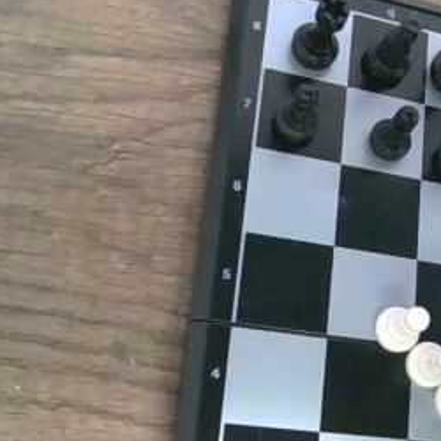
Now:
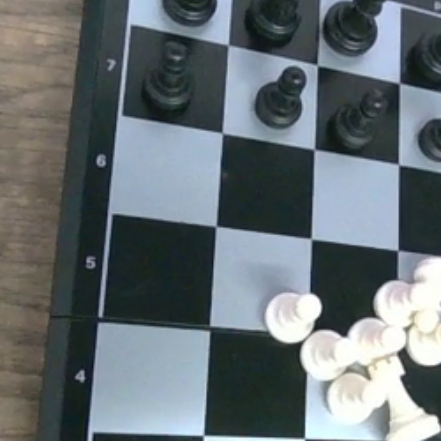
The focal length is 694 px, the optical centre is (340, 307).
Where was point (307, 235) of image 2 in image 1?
[413, 256]
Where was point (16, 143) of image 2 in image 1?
[162, 169]
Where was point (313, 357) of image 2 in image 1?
[417, 365]
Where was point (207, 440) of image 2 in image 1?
[322, 436]
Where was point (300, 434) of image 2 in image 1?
[404, 436]
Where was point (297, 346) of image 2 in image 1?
[403, 355]
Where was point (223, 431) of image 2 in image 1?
[336, 428]
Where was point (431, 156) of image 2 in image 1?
out of view
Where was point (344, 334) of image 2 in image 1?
out of view
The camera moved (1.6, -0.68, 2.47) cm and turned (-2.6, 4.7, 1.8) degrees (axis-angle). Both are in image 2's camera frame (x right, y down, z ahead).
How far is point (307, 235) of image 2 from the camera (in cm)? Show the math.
Same point in image 1: (413, 256)
Lens distortion: small
Corrected for the turn = (413, 256) rotated by (2.6, -4.7, -1.8) degrees = (354, 223)
Parallax in x = 354 - 307 = 47 px
Pixels from centre = 354 - 340 = 14 px
Depth = (focal length · move right - pixels from centre · move ahead) / parallax = (694 · 1.6 - 14 · 2.47) / 47 = (1110.4 - 34.58) / 47 = 1075.82 / 47 = 22.9 cm
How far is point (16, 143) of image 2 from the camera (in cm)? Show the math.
Same point in image 1: (162, 169)
Lens distortion: small
Corrected for the turn = (162, 169) rotated by (2.6, -4.7, -1.8) degrees = (93, 139)
Parallax in x = 93 - 16 = 77 px
Pixels from centre = 93 - 340 = -247 px
Depth = (focal length · move right - pixels from centre · move ahead) / parallax = (694 · 1.6 - (-247) · 2.47) / 77 = (1110.4 - (-610.09)) / 77 = 1720.49 / 77 = 22.3 cm
